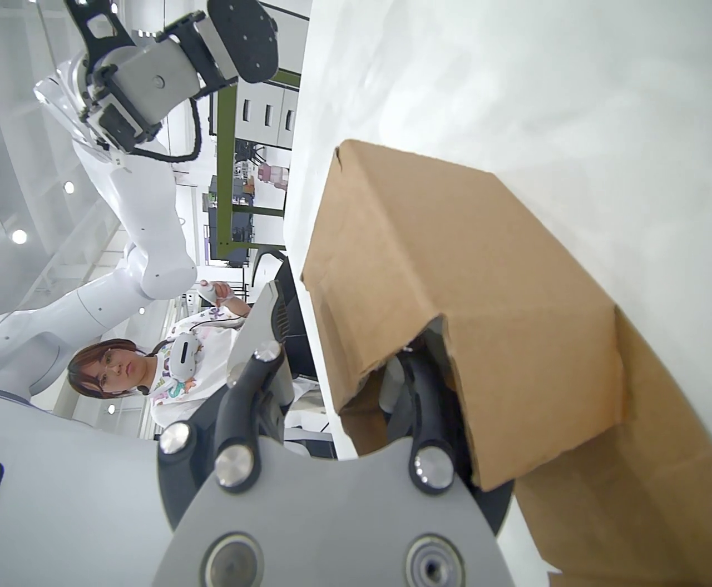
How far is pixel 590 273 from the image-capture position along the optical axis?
0.296 ft

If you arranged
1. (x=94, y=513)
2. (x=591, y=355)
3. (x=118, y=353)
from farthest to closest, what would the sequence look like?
(x=118, y=353), (x=94, y=513), (x=591, y=355)

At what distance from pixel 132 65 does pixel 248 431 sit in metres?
0.242

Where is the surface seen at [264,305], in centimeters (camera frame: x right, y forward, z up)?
(-3.5, 10.7, -1.2)

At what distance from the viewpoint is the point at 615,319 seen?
0.269 feet

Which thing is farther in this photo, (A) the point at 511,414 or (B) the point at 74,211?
(B) the point at 74,211

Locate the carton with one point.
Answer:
(445, 251)

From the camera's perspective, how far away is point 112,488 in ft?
1.016

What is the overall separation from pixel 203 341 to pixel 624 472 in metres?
1.036

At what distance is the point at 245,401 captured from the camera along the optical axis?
0.229 ft

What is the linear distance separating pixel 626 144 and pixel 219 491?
149 mm

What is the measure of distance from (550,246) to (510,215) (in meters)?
0.019

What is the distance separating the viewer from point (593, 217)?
89 mm

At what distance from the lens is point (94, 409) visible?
377.4 cm

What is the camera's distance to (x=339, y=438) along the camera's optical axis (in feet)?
1.120

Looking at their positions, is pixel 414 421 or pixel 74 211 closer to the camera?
pixel 414 421

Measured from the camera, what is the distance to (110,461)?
33.1 cm

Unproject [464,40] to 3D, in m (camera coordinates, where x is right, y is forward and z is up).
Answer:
(0.062, 0.138, 0.129)
